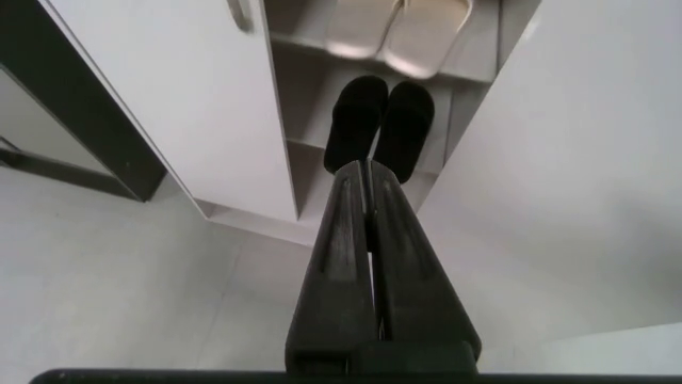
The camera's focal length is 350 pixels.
For this image, determine the depth of the black slippers at [379, 122].
Answer:
about 67.5 centimeters
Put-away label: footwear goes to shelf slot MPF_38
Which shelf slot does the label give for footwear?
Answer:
The label gives shelf slot MPF_38 for footwear.
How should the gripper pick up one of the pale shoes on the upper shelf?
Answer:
Grip it gently by one edge and lift it clear of the shelf before pulling it out.
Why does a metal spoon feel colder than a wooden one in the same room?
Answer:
Metal conducts heat away from your hand faster than wood does.
How far off is pixel [282, 302] from whoever took this picture?
Answer:
about 91.0 centimeters
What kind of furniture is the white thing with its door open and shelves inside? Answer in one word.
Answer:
Cabinet
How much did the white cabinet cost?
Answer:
Can't tell from the photo.
